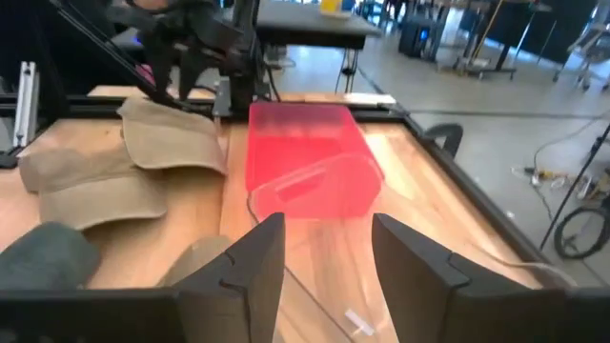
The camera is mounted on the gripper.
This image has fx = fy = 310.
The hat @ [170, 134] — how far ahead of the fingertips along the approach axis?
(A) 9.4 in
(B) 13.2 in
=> (B)
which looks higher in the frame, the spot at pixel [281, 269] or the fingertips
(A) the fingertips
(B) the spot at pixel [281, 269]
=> (A)
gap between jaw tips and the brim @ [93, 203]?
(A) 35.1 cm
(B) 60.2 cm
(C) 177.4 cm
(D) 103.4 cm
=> (A)
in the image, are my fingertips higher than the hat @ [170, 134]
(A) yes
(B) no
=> (B)
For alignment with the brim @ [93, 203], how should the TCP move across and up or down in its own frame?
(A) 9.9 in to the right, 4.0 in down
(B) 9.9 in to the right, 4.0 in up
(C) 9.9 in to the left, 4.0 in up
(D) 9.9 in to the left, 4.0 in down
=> (D)
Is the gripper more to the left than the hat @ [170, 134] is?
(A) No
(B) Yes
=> (A)
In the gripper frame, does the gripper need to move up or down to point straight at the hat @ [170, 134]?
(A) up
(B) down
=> (B)
